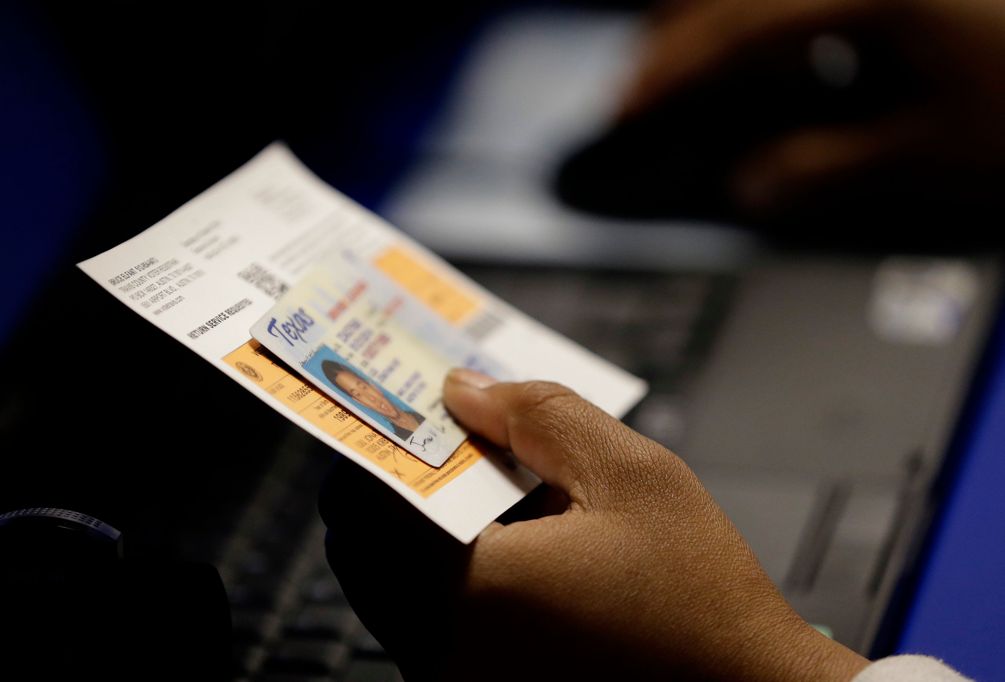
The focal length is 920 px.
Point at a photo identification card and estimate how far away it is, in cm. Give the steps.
Location: (375, 351)
Opposite edges: (295, 286), (465, 431)
Apparent size = sqrt((465 - 295)^2 + (431 - 286)^2) = 223 px
True size ≈ 5.3 cm
Distance from the camera = focal length * true size / apparent size = 920 * 5.3 / 223 = 21.9 cm
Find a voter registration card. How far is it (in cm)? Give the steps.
Location: (349, 324)
Opposite edges: (148, 228), (622, 413)
Apparent size = sqrt((622 - 148)^2 + (413 - 228)^2) = 509 px
True size ≈ 12.1 cm
Distance from the camera = focal length * true size / apparent size = 920 * 12.1 / 509 = 21.9 cm
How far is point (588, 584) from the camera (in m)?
0.19
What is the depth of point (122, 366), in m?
0.23
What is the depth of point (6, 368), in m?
0.21
